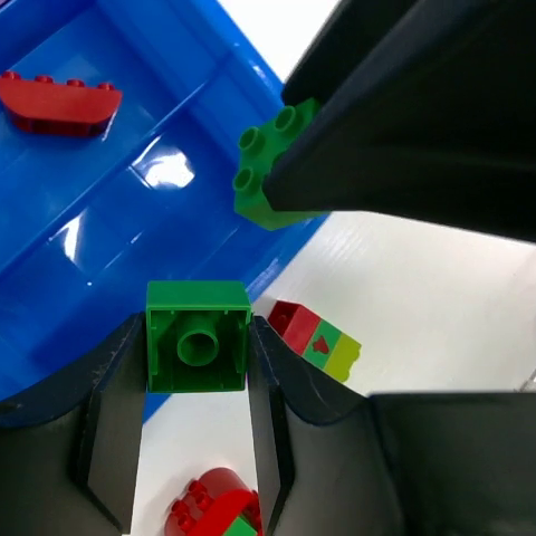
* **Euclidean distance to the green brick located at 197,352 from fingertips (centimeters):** 1.2
